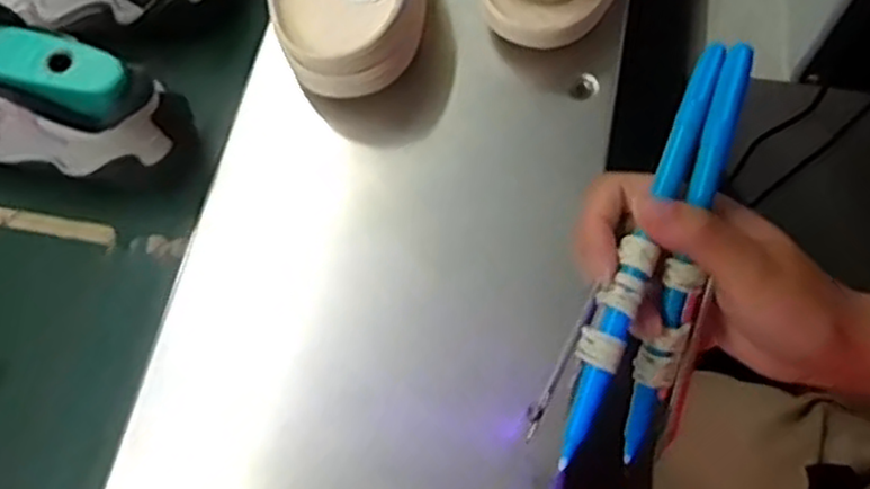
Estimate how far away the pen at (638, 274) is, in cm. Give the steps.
Edges: (712, 44), (557, 467)
Actual span across the view ≈ 16.7 cm
Span in the image = √((712 - 557)² + (467 - 44)²) = 451 px
Focal length ≈ 810 px
Distance from the camera = focal length · actual span / span in the image = 810 · 16.7 / 451 = 30.0 cm
